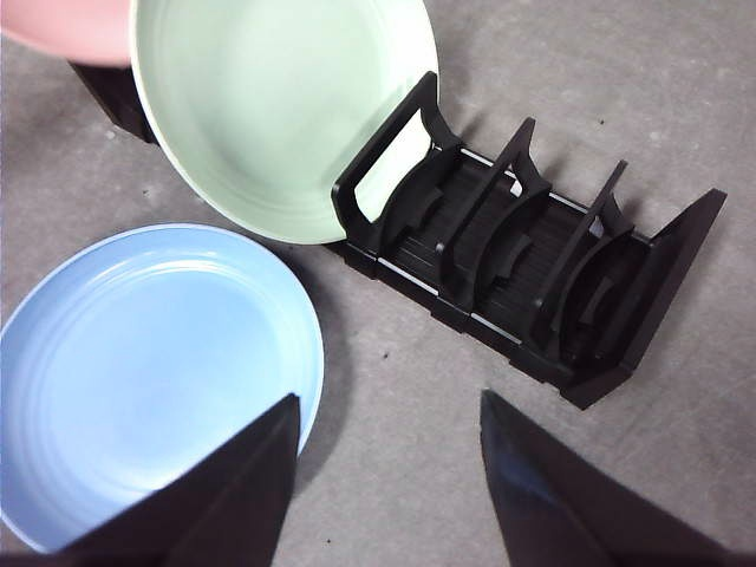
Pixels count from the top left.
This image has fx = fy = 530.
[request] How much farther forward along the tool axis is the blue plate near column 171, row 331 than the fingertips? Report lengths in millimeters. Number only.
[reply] 202
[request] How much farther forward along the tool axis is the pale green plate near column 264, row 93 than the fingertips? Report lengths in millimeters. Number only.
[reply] 231
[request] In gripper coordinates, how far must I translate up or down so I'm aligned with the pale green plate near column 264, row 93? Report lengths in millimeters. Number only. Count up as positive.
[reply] 61
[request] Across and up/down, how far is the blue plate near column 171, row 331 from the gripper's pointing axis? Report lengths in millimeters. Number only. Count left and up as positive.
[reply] [138, -81]
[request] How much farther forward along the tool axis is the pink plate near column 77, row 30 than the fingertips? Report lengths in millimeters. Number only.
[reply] 268
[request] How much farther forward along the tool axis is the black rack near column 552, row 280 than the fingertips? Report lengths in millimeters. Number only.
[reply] 143
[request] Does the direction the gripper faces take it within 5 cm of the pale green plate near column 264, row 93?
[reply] no
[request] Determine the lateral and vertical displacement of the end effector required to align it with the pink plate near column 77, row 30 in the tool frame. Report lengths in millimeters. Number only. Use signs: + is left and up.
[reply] [196, 99]
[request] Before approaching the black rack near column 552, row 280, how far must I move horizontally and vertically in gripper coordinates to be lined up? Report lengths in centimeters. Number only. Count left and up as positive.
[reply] [-8.1, -2.3]
